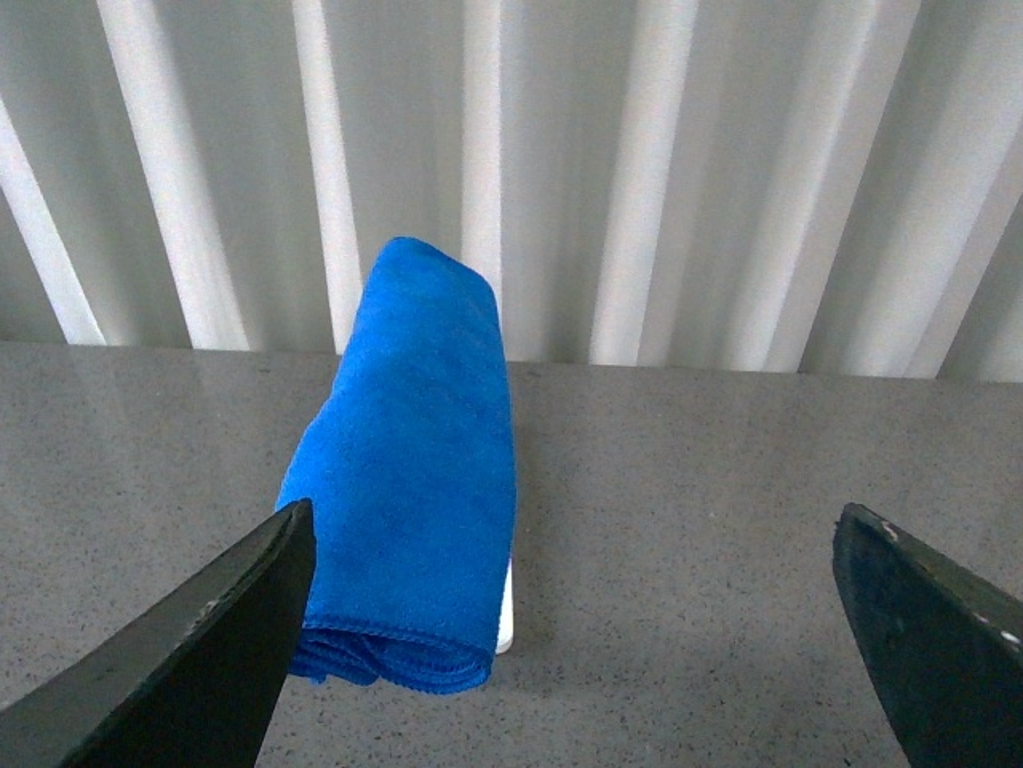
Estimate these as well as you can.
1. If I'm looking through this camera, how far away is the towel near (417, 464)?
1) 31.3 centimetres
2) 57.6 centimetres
1) 31.3 centimetres
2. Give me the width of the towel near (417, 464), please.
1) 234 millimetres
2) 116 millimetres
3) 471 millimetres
2) 116 millimetres
